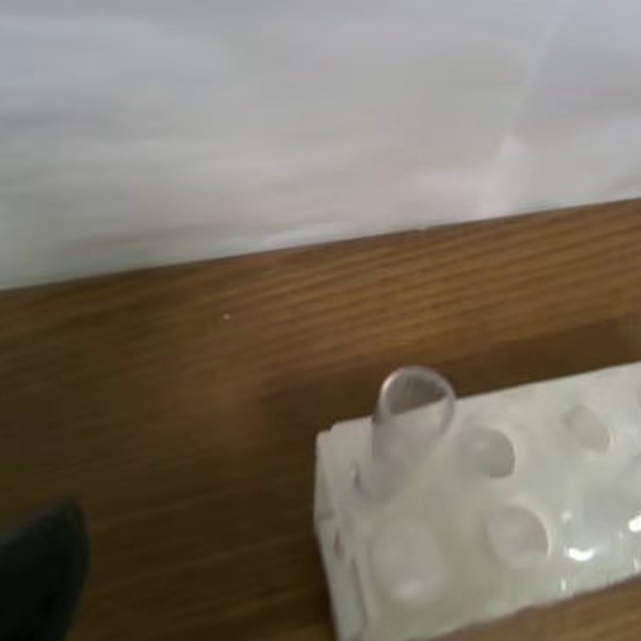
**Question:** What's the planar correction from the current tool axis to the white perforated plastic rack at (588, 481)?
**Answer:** 6.0 cm to the right; 3.4 cm down

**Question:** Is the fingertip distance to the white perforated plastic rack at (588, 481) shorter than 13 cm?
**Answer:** Yes

